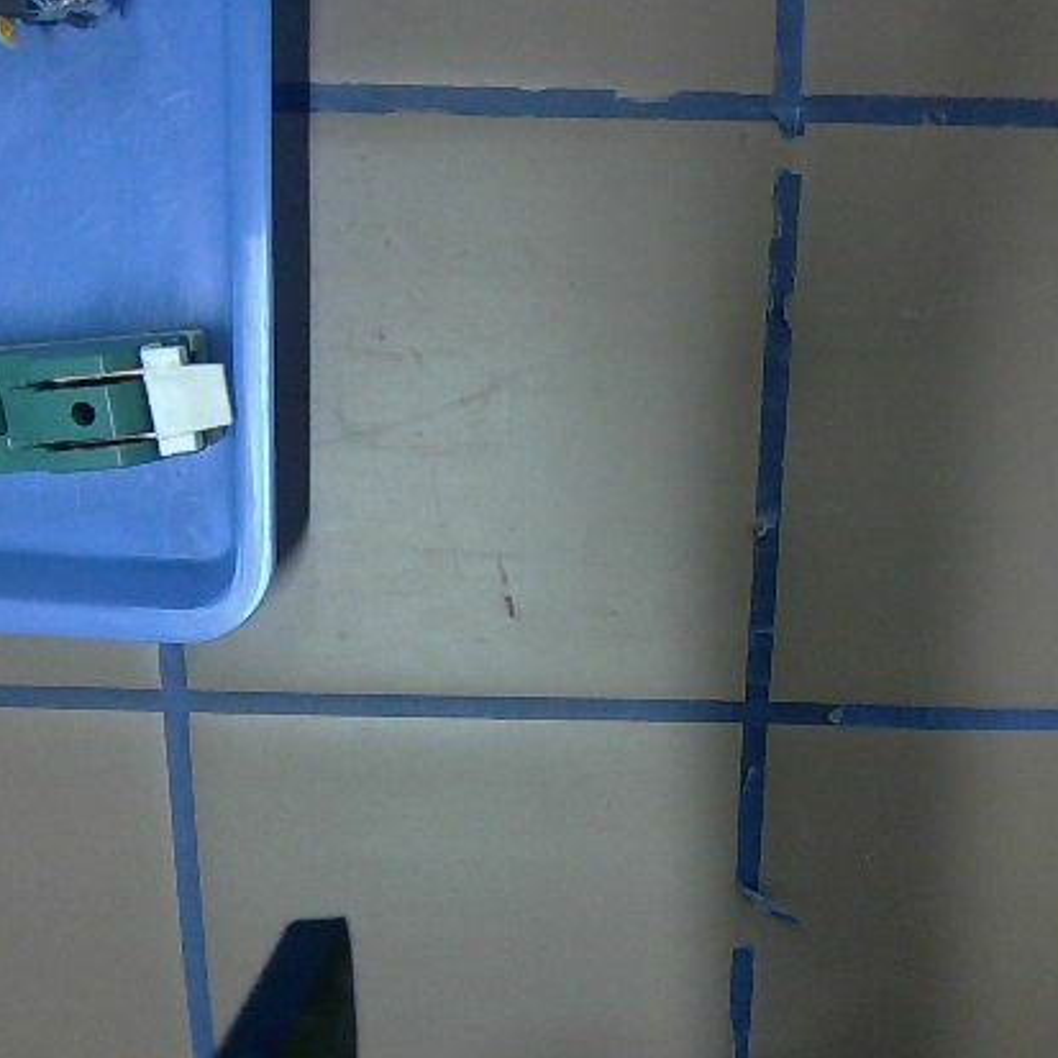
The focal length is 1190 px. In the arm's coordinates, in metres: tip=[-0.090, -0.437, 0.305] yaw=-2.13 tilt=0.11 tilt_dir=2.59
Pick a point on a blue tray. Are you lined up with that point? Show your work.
Blue tray: at (70, 185)
Going straight down, the gripper lands at: (649, 482)
Offset right in the image ≈ -0.212 m
Offset up in the image ≈ 0.116 m
Image right, in the arm's axes = (cos(yaw), sin(yaw)) = (cos(-2.13), sin(-2.13)) = (-0.531, -0.848)
Image up, in the arm's axes = (-sin(yaw), cos(yaw)) = (0.848, -0.531)
Move = offset right × image right + offset up × image up = -0.212 × (-0.531, -0.848) + 0.116 × (0.848, -0.531) = (0.211, 0.118) m
Target = tip + move = (-0.090, -0.437) + (0.211, 0.118) = (0.121, -0.319) m
Distance to move = √(0.211² + 0.118²) = 0.242 m
Lined up (within 0.02 m)? 0.242 ≥ 0.02, so no
